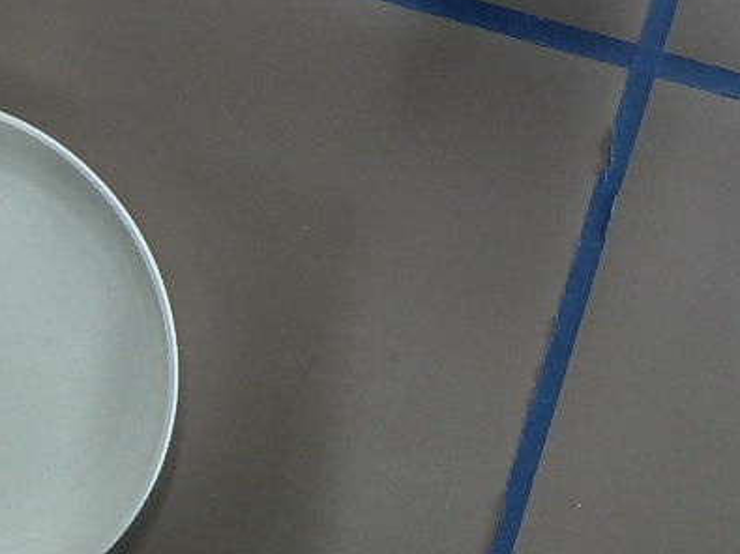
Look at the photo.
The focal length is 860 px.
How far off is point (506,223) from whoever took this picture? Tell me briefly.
About 340 millimeters.
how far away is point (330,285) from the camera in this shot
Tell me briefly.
Around 350 millimeters.
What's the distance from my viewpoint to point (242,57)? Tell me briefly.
That's 339 millimeters.
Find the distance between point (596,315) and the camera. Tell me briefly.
Maybe 342 millimeters.
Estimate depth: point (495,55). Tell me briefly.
Estimated at 331 millimeters.
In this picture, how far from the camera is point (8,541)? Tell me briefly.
Its depth is about 367 millimeters.
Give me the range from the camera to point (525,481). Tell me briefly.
The camera is 355 millimeters from point (525,481).
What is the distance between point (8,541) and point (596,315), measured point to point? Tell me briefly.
It's about 255 millimeters.
